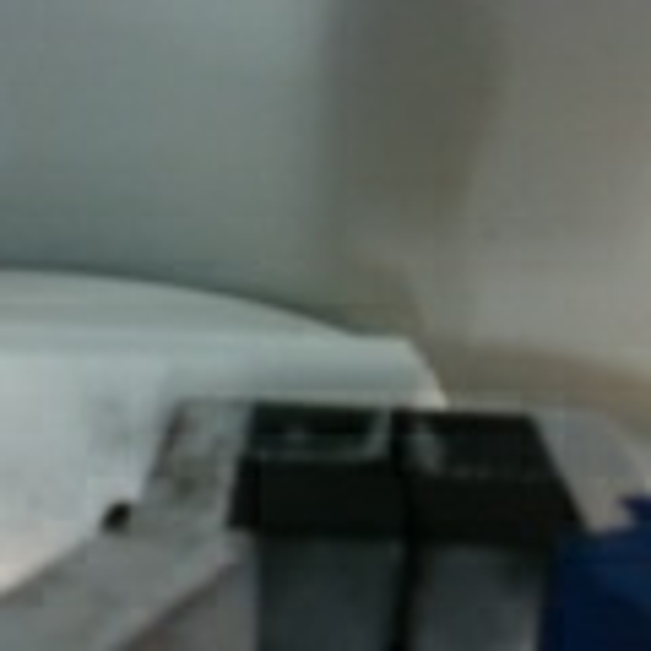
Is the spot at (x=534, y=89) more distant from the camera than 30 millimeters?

yes

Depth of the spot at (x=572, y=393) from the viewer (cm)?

It's about 8.4 centimeters away.

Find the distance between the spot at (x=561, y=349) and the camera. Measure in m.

The depth is 0.083 meters.

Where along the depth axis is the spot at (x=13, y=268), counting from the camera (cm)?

It's 7.7 centimeters away.

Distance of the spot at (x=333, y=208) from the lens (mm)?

The spot at (x=333, y=208) sits about 76 millimeters away.

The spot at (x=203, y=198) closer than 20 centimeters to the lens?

yes

